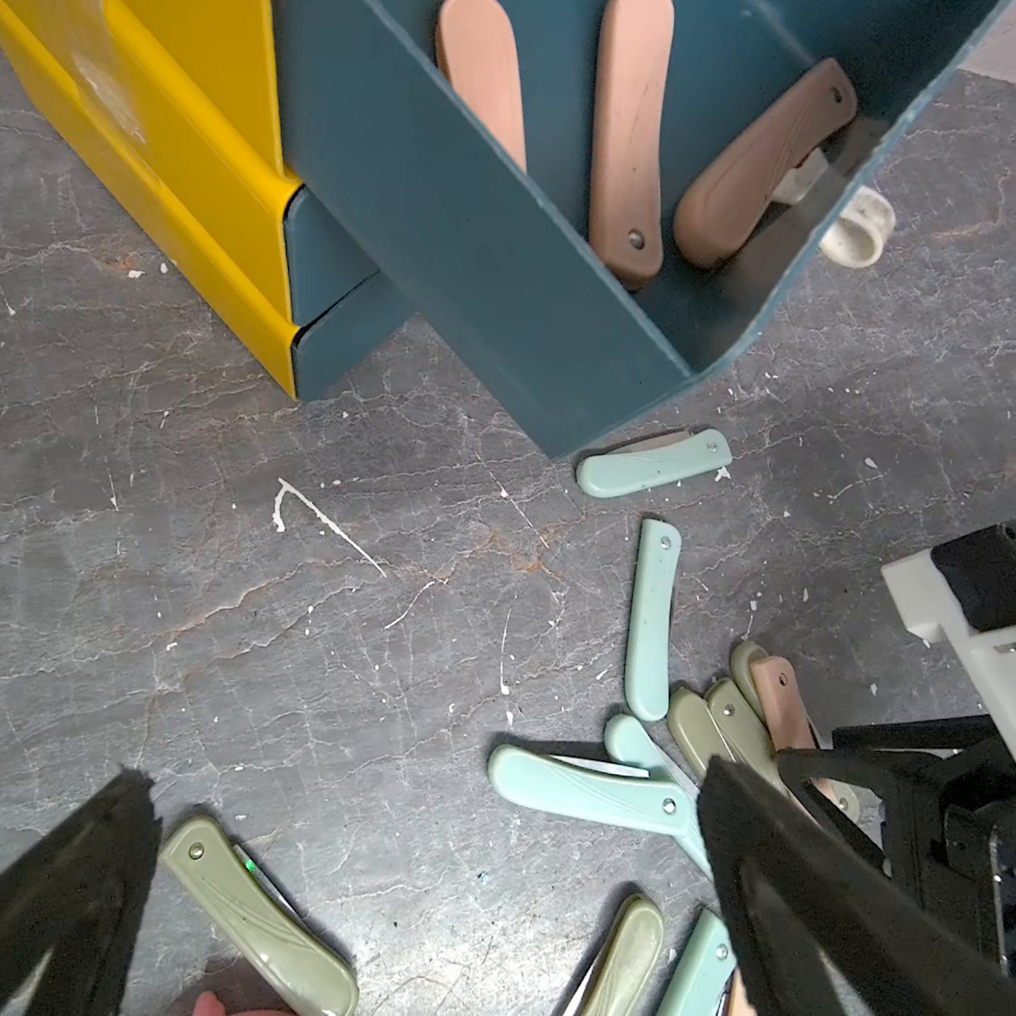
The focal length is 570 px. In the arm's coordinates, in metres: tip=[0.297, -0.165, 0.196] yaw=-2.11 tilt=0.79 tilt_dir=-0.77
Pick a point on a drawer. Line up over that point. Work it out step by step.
Drawer: pixel (578, 350)
Where the gripper would land: (348, 719)
Offset right in the picture ≈ 0.027 m
Offset up in the picture ≈ 0.076 m
Picture right, in the arm's axes = (cos(yaw), sin(yaw)) = (cos(-2.11), sin(-2.11)) = (-0.513, -0.858)
Picture up, in the arm's axes = (-sin(yaw), cos(yaw)) = (0.858, -0.513)
Move = offset right × picture right + offset up × picture up = 0.027 × (-0.513, -0.858) + 0.076 × (0.858, -0.513) = (0.051, -0.062) m
Goal = tip + move = (0.297, -0.165) + (0.051, -0.062) = (0.348, -0.227) m
Distance to move = √(0.051² + (-0.062)²) = 0.080 m
Already lined up (within 0.02 m)? 0.080 ≥ 0.02, so no
